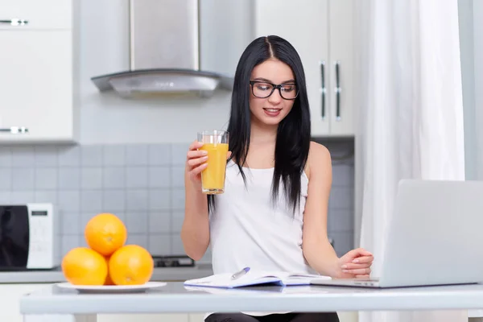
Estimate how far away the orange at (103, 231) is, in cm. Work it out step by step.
Edges: (84, 234), (127, 234)
True span across the view ~ 9.1 cm
Apparent span = 127 - 84 = 43 px
Focal length ~ 1070 px
Distance = focal length * true span / apparent span = 1070 * 9.1 / 43 = 226.4 cm
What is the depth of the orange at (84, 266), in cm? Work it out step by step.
Edges: (61, 266), (107, 266)
True span across the view ~ 9.6 cm
Apparent span = 107 - 61 = 46 px
Distance = focal length * true span / apparent span = 1070 * 9.6 / 46 = 223.3 cm
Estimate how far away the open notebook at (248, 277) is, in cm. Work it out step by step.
Edges: (184, 283), (329, 277)
True span across the view ~ 31.5 cm
Apparent span = sqrt((329 - 184)**2 + (283 - 277)**2) = 145 px
Distance = focal length * true span / apparent span = 1070 * 31.5 / 145 = 232.4 cm
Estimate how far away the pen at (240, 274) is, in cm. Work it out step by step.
Edges: (231, 278), (250, 268)
True span across the view ~ 4.7 cm
Apparent span = sqrt((250 - 231)**2 + (278 - 268)**2) = 21 px
Distance = focal length * true span / apparent span = 1070 * 4.7 / 21 = 239.5 cm
